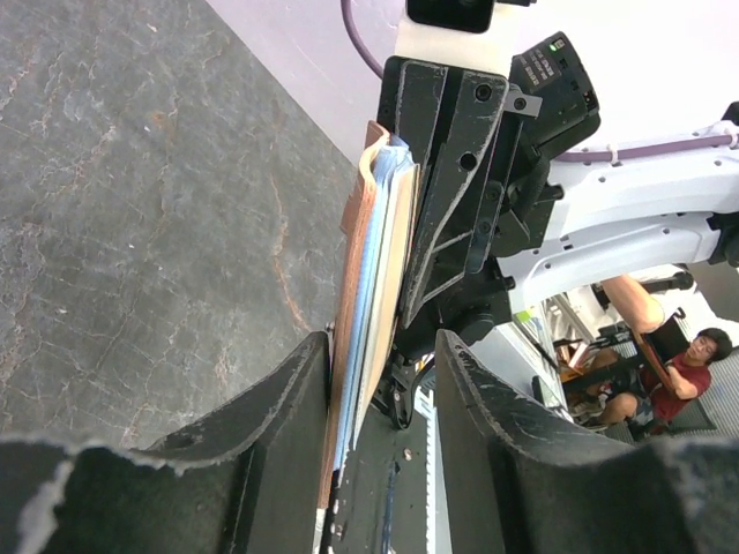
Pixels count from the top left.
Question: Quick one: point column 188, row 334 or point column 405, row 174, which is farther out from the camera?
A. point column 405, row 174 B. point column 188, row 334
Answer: B

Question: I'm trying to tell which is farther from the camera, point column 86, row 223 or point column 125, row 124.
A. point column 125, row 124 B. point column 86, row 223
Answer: A

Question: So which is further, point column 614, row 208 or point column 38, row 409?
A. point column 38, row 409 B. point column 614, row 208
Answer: B

